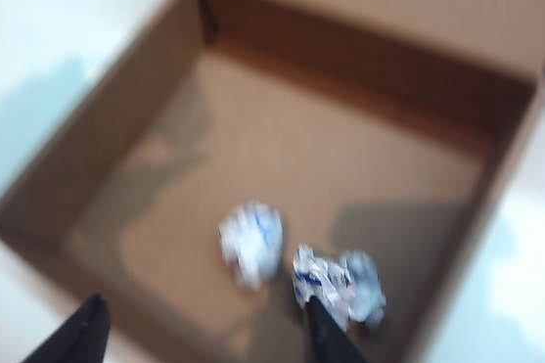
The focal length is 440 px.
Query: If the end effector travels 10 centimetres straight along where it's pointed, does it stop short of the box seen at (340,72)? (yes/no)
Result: yes
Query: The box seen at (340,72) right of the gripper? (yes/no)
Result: yes
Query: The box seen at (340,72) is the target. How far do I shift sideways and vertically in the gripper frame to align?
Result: right 6.1 centimetres; down 2.6 centimetres
